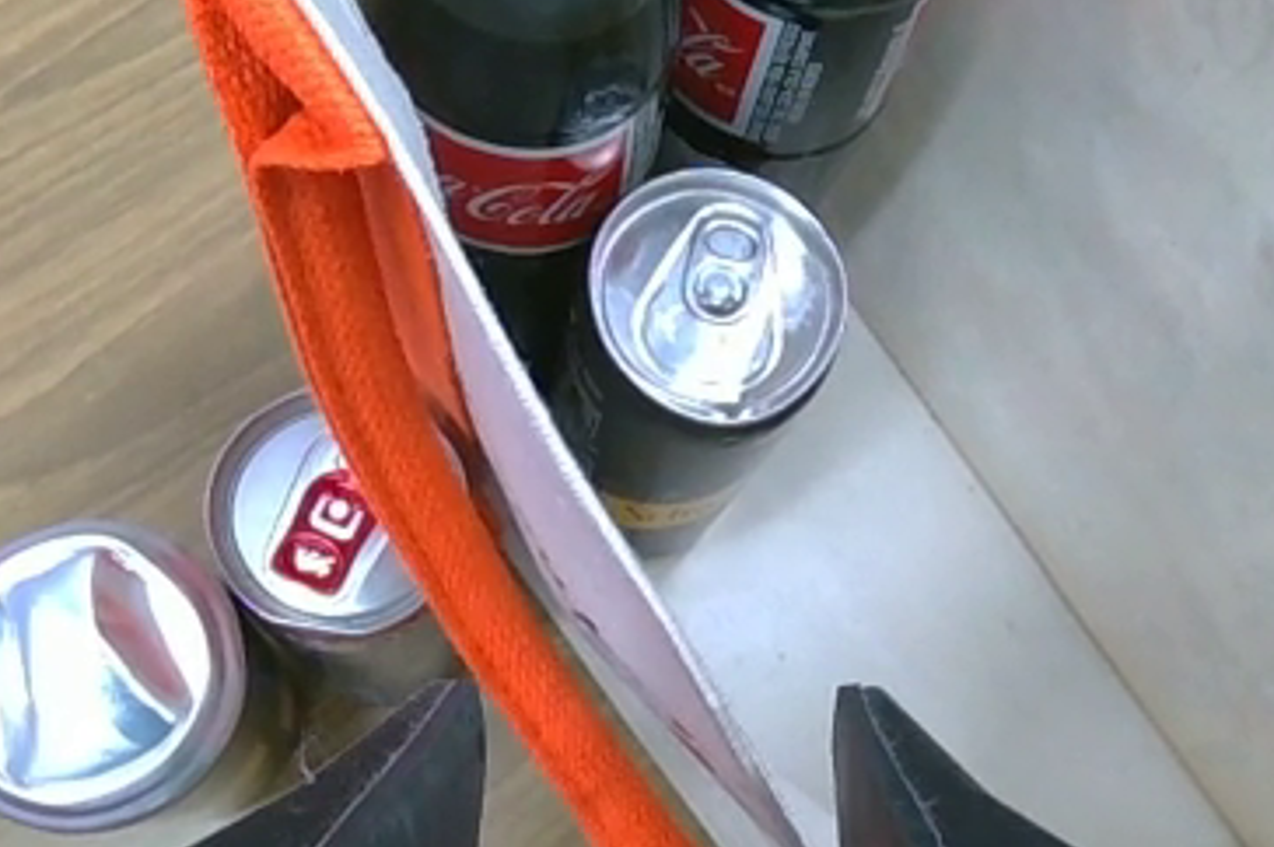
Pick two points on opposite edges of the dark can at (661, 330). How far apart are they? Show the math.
True size ~ 5.0 cm
Edges: (588, 271), (781, 427)
Apparent size = sqrt((781 - 588)**2 + (427 - 271)**2) = 248 px
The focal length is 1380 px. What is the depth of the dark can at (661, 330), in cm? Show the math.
Distance from the camera = focal length * true size / apparent size = 1380 * 5.0 / 248 = 27.8 cm
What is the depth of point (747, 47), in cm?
28.0
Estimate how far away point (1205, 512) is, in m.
0.356
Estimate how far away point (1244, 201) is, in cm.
29.3
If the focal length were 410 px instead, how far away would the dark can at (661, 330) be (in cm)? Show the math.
Distance from the camera = focal length * true size / apparent size = 410 * 5.0 / 248 = 8.3 cm
